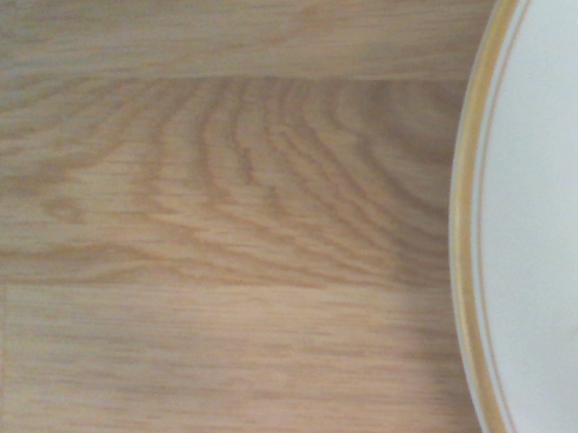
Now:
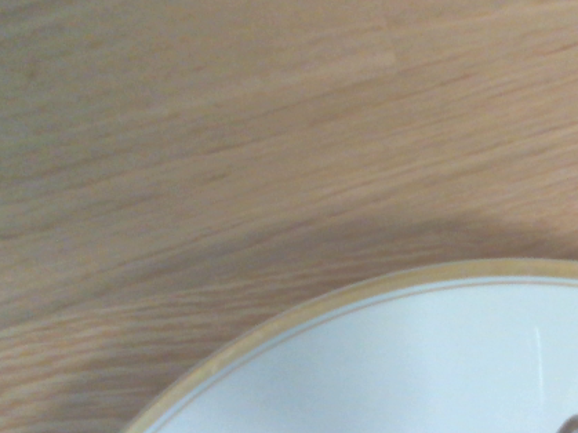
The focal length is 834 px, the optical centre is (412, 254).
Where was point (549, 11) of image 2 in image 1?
out of view
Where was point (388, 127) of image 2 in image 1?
out of view
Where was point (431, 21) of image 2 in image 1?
out of view
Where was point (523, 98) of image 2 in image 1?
out of view
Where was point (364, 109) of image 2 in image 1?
out of view
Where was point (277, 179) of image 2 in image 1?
out of view
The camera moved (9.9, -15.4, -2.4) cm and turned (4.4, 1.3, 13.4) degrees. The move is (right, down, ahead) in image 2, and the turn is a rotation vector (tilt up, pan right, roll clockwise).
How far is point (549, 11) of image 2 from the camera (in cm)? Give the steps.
In image 1: out of view, so can't triangulate
Depth by eye ≈ 23.0 cm
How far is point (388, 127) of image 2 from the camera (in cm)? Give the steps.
In image 1: out of view, so can't triangulate
Depth by eye ≈ 22.9 cm
